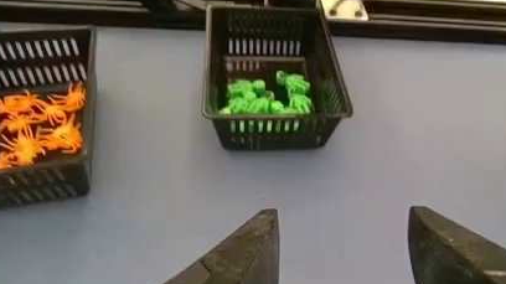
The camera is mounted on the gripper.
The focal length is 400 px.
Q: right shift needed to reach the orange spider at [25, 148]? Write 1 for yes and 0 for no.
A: 0
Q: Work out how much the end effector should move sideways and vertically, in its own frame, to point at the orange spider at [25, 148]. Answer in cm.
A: 22.4 centimetres to the left, then 4.2 centimetres down
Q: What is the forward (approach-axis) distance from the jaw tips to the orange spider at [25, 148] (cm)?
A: ~19.4 centimetres
